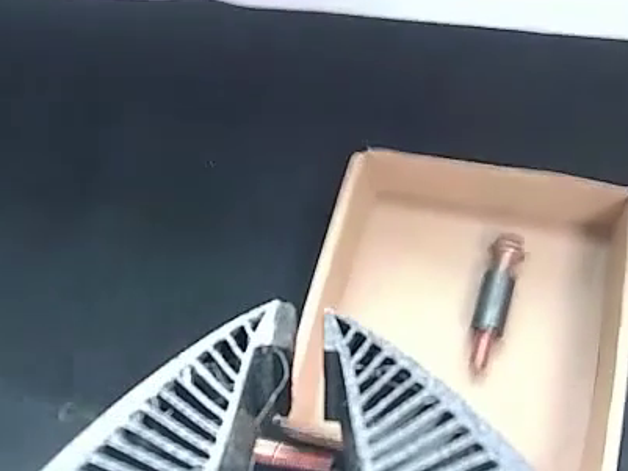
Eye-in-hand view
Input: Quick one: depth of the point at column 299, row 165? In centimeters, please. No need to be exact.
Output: 44 cm or so.
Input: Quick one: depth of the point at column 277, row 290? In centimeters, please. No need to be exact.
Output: 41 cm or so.
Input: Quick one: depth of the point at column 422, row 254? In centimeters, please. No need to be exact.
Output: 40 cm or so.
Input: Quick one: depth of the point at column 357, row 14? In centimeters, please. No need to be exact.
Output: 49 cm or so.
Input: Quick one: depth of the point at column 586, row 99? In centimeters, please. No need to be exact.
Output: 43 cm or so.
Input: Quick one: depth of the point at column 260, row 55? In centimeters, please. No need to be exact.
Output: 49 cm or so.
